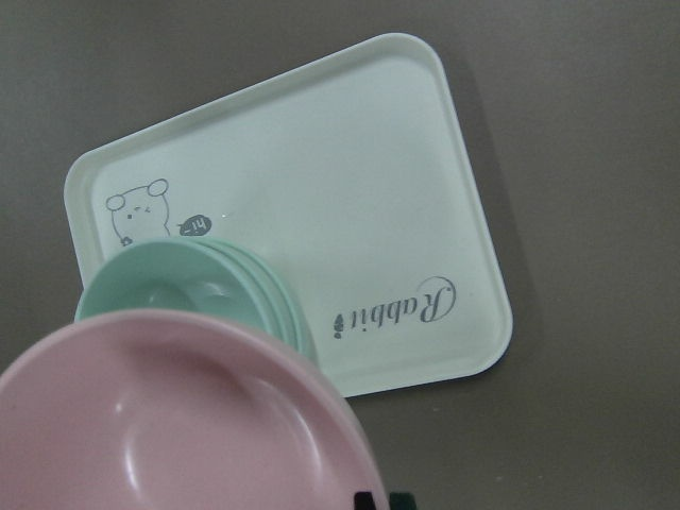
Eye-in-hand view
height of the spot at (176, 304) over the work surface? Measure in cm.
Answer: 2.8
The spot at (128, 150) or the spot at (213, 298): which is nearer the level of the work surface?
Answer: spot at (128, 150)
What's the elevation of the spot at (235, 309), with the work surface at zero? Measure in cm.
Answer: 2.0
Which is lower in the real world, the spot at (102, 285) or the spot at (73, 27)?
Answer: spot at (73, 27)
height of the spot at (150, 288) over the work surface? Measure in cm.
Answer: 4.3
